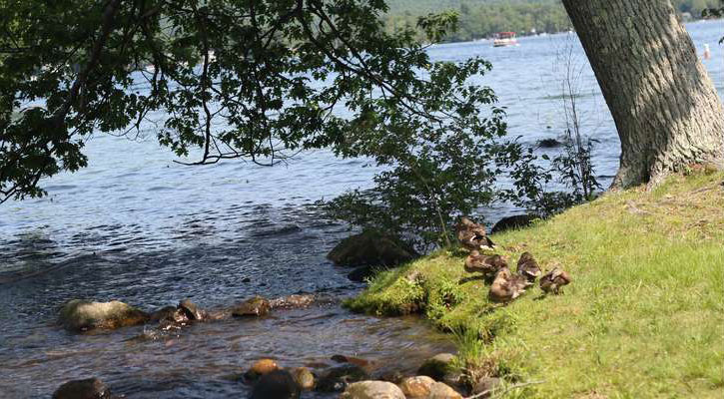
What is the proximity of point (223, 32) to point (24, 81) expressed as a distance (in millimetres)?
3285

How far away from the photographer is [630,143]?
10484 mm

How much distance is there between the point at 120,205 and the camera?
23016mm

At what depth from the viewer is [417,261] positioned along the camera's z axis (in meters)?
10.3

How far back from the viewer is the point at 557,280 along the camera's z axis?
7.70 meters

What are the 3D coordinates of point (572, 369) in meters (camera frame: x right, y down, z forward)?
(1.54, 1.24, 6.20)

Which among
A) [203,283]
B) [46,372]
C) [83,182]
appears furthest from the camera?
[83,182]

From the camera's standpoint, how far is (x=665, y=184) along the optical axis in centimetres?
1000

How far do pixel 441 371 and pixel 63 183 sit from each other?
23527mm

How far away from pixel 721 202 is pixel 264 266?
7.80 metres

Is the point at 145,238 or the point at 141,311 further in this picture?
the point at 145,238

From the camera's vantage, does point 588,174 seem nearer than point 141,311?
No

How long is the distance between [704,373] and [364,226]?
8.16 metres

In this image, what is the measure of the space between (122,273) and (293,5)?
556 centimetres

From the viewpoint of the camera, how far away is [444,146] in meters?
12.7

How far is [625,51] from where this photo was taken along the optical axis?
399 inches

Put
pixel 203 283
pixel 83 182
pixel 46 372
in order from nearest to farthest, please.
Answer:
1. pixel 46 372
2. pixel 203 283
3. pixel 83 182

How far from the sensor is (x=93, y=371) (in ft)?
29.3

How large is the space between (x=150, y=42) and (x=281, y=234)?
618cm

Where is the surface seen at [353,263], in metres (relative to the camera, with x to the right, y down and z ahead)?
(-0.14, 1.03, 13.61)

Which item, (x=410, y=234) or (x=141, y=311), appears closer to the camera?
(x=141, y=311)

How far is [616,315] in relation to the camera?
6.86 metres

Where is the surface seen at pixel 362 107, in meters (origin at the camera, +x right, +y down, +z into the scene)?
(0.00, -1.45, 13.35)
